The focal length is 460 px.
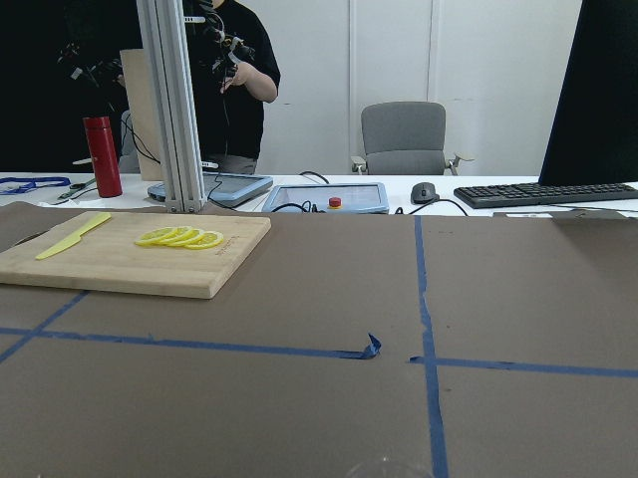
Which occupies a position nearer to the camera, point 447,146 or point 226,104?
point 226,104

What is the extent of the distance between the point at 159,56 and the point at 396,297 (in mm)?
517

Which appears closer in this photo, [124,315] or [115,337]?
[115,337]

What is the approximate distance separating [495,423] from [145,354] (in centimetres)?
30.9

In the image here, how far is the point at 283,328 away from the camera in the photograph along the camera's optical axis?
46.5cm

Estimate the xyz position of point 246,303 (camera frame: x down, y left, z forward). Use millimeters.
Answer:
(74, 82, 515)

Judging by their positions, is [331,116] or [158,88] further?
[331,116]

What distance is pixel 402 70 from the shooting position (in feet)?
8.054

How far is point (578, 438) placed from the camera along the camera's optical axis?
0.322 metres

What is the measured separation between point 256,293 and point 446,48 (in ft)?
7.378

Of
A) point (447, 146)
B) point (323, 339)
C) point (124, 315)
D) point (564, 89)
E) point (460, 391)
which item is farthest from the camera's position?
point (447, 146)

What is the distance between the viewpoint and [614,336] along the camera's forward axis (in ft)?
1.429

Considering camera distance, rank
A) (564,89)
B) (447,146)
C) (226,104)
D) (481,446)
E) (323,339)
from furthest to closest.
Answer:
(447,146)
(226,104)
(564,89)
(323,339)
(481,446)

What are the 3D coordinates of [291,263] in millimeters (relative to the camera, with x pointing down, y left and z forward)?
(35, 38, 611)

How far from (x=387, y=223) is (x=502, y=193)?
55.8 centimetres

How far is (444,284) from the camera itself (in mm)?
542

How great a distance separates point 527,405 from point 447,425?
69 mm

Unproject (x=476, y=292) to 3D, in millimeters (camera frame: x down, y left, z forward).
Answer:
(62, -177, 524)

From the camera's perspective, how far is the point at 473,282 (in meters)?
0.545

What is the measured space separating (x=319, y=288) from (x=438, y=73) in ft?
7.223

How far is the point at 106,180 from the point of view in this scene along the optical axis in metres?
1.294

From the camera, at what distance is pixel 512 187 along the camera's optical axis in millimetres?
1210

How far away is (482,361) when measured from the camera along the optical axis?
1.333 ft
